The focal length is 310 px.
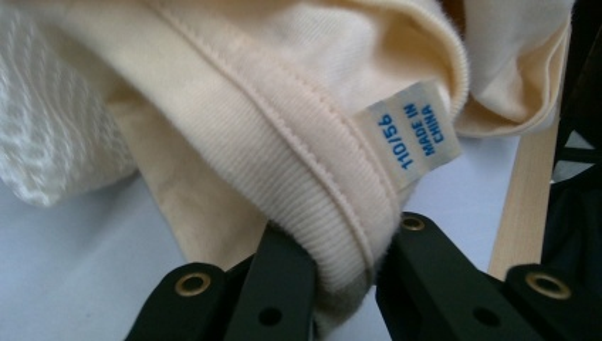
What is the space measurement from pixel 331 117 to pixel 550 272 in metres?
0.054

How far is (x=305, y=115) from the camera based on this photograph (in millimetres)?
66

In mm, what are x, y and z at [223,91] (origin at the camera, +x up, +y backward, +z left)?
(18, -68, 17)

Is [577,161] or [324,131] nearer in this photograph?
[324,131]

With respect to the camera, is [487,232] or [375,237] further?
[487,232]

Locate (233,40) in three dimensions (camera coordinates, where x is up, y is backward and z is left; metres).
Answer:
(0.029, -0.069, 0.015)

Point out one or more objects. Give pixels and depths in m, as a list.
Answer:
- cream garment (313, 206): 0.066 m

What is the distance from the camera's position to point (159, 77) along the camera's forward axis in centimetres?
7.1

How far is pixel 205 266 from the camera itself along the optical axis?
0.065 m

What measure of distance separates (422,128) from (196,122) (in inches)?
2.03

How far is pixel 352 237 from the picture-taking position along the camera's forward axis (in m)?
0.068

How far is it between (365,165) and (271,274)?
30 mm

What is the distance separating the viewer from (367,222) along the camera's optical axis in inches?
2.69

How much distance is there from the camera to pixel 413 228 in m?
0.075

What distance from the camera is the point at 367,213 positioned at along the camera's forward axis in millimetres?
68

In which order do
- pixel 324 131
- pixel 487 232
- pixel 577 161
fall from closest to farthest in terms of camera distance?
pixel 324 131, pixel 487 232, pixel 577 161

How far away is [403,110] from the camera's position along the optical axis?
0.233ft
